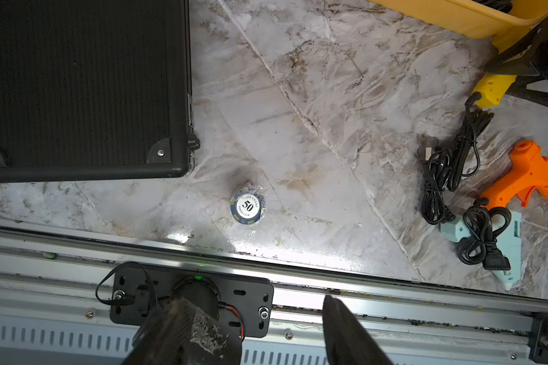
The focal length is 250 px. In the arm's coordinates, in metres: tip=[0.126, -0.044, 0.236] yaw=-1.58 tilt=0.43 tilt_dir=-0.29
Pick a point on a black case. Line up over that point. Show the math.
Black case: at (72, 10)
Spot straight below the gripper: (236, 209)
Gap right in the image ≈ -0.152 m
Gap up in the image ≈ 0.184 m
Image right, in the arm's axes = (cos(yaw), sin(yaw)) = (cos(-1.58), sin(-1.58)) = (-0.009, -1.000)
Image up, in the arm's axes = (-sin(yaw), cos(yaw)) = (1.000, -0.009)
Move = gap right * image right + gap up * image up = -0.152 * (-0.009, -1.000) + 0.184 * (1.000, -0.009) = (0.185, 0.150) m
New position = tip + move = (0.126, -0.044) + (0.185, 0.150) = (0.311, 0.106) m
Length of the move = sqrt(0.185^2 + 0.150^2) = 0.238 m
Lined up to begin with (within 0.02 m)? 0.238 >= 0.02, so no
